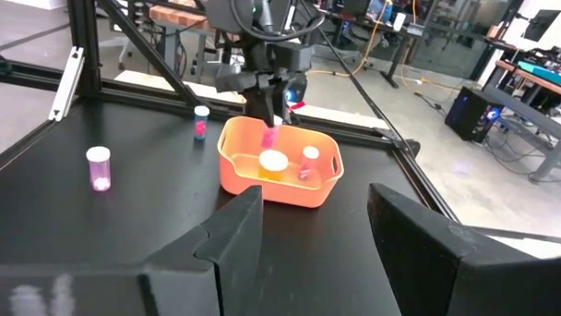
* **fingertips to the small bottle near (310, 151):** 422 mm
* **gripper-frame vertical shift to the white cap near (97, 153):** 92 mm down
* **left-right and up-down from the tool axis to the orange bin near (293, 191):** 11 mm left and 172 mm down
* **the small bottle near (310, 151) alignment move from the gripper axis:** 18 mm right and 135 mm down
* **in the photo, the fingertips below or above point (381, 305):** above
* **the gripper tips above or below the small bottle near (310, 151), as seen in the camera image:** below
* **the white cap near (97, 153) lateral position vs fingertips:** 276 mm left
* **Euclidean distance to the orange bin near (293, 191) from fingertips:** 363 mm
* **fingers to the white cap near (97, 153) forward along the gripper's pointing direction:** 277 mm
